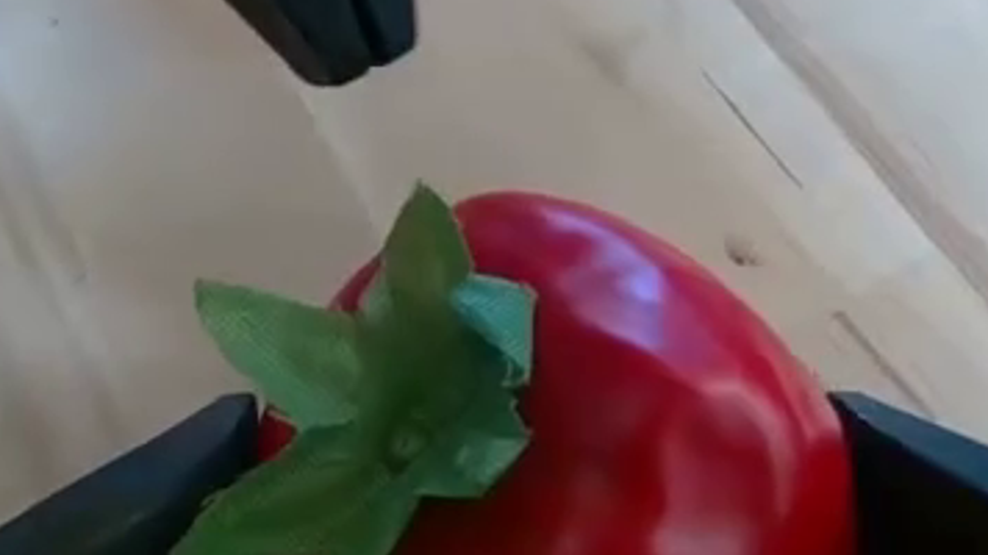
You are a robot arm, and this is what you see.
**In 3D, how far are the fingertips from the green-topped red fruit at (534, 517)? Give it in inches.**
1.4

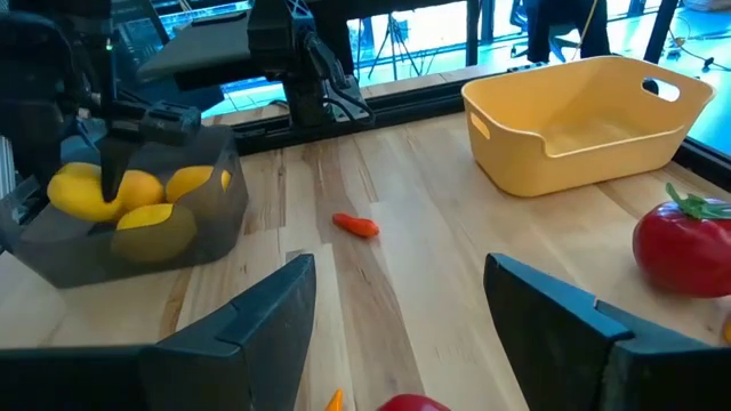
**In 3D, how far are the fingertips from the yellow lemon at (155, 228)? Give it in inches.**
11.0

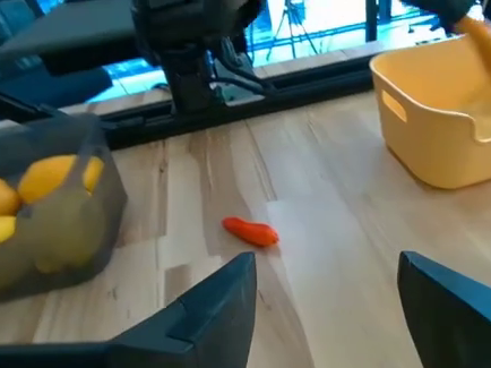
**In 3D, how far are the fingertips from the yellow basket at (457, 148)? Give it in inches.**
8.0

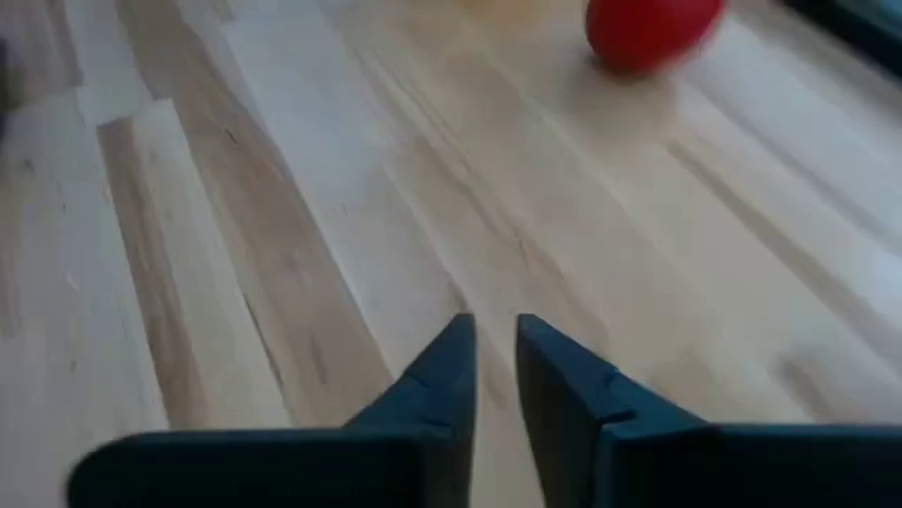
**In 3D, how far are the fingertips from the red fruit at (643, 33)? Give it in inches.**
7.7

